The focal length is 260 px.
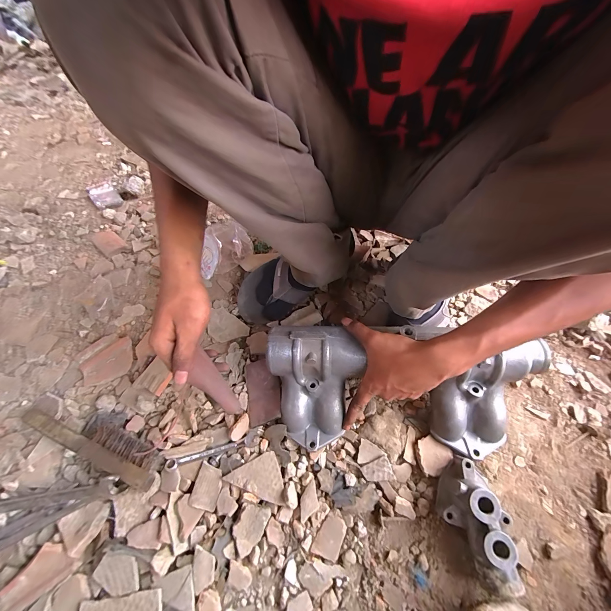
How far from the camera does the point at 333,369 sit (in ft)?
1.16

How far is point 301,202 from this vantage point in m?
0.26

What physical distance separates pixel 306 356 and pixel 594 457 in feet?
1.36

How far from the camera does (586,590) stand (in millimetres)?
289

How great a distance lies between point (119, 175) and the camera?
2.595 feet

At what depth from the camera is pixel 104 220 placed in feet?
2.17

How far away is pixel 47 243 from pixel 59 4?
0.71 m

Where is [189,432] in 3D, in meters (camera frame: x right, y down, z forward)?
(-0.177, 0.194, 0.396)

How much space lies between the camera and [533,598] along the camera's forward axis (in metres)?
0.28

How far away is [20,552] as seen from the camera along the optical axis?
324mm

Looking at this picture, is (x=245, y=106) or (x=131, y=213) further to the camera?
(x=131, y=213)

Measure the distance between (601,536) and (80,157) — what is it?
1.43m

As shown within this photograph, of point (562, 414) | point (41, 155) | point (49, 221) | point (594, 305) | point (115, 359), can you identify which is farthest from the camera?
point (41, 155)

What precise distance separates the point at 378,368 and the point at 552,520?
0.931 feet

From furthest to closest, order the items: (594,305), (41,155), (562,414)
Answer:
(41,155) > (562,414) > (594,305)

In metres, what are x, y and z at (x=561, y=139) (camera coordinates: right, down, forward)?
(0.152, -0.099, 0.154)

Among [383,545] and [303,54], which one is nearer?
[303,54]

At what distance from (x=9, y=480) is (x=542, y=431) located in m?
0.75

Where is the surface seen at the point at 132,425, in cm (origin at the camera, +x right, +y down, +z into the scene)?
(-26.5, 18.4, 39.6)

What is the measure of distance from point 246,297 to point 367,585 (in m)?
0.44

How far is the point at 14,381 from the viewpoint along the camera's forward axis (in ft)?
1.46

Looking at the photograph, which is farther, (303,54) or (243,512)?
(243,512)

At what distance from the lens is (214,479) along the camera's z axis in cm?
35.4
